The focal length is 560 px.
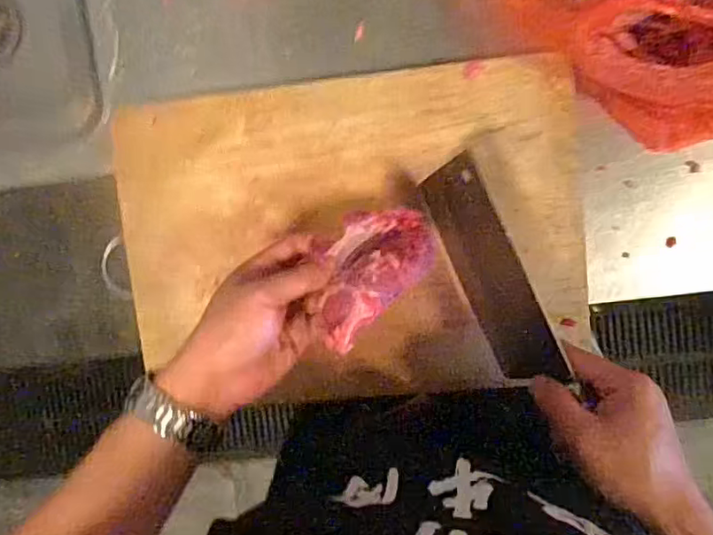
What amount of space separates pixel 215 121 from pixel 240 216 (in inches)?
3.25

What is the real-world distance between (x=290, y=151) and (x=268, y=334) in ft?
0.611

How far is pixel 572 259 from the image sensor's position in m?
0.480

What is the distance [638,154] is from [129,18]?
46.3 cm

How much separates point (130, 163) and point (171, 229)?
2.53 inches

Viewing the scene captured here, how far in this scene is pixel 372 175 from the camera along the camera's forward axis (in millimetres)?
484

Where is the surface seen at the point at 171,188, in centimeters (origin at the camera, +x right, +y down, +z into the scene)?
(-15.8, -6.8, 48.1)

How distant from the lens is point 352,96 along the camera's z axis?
1.547ft

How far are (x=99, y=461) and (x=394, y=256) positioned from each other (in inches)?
8.34

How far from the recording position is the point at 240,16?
0.490 metres

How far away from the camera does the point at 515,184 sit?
1.548 feet

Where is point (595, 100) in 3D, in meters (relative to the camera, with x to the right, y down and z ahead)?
(0.206, -0.144, 0.485)

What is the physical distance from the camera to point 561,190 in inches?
18.53

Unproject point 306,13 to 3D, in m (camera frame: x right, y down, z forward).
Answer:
(-0.043, -0.222, 0.492)

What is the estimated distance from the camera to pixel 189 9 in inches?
19.40

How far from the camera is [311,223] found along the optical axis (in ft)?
1.628

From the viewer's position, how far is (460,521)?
278mm

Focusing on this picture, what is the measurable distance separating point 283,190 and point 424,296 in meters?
0.154
